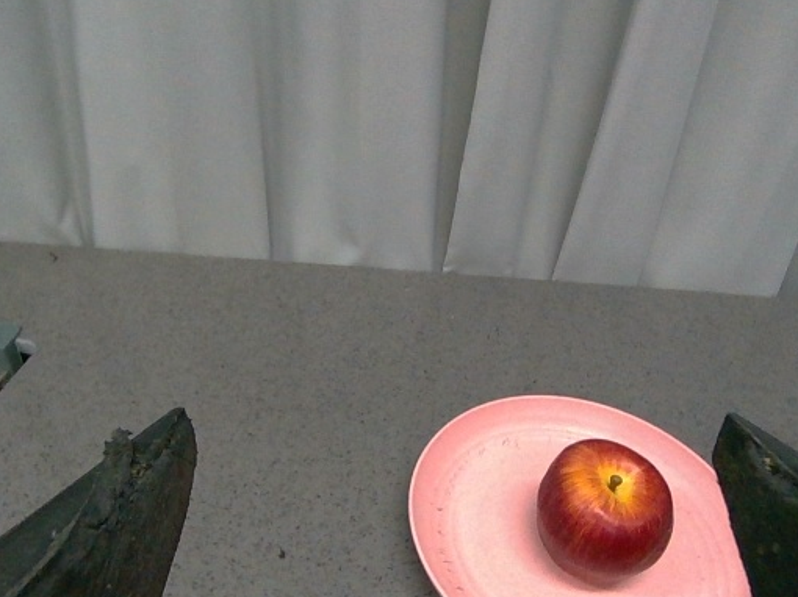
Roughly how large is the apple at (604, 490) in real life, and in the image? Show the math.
Physical size ≈ 8.4 cm
Endpoints: (604, 439), (604, 583)
Apparent size = 583 − 439 = 144 px
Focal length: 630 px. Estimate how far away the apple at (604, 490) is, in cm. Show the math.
Distance = focal length × physical size / apparent size = 630 × 8.4 / 144 = 36.8 cm
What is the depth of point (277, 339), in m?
0.597
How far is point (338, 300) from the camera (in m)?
0.663
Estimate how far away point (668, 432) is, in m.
0.523
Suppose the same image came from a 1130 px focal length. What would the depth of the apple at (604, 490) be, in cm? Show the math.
Distance = focal length × physical size / apparent size = 1130 × 8.4 / 144 = 65.9 cm
